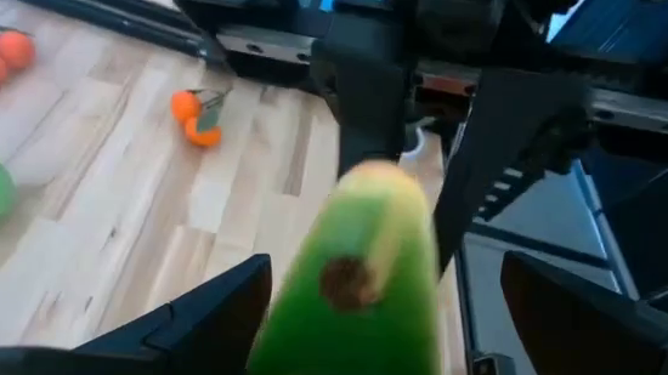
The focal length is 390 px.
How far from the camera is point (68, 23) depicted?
58.6cm

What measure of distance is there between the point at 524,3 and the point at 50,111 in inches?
21.66

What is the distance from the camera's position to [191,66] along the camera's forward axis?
615mm

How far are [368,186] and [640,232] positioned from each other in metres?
2.356

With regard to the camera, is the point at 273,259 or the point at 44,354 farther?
the point at 273,259

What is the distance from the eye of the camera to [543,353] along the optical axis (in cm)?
8.4

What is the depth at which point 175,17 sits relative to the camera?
64.3 centimetres

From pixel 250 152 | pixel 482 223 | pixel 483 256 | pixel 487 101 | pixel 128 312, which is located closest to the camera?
pixel 487 101

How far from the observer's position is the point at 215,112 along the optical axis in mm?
521

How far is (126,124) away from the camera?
1.688 feet

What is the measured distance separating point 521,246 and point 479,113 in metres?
1.940

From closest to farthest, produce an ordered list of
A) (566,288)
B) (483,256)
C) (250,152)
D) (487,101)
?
(566,288) < (487,101) < (250,152) < (483,256)

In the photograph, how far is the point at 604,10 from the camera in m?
2.424

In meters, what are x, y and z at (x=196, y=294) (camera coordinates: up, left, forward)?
(-0.022, 0.028, 0.080)

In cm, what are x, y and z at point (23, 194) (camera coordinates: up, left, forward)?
(-0.8, 32.4, 42.1)

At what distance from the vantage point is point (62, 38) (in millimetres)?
567

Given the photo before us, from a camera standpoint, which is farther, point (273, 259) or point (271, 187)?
point (271, 187)

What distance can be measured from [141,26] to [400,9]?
0.612 metres

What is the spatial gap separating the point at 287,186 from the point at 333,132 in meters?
0.139

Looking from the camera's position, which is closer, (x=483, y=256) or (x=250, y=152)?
(x=250, y=152)

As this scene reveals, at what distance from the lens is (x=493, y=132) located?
0.108m

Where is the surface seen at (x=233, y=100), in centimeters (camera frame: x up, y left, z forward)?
(13.0, 14.9, 60.1)
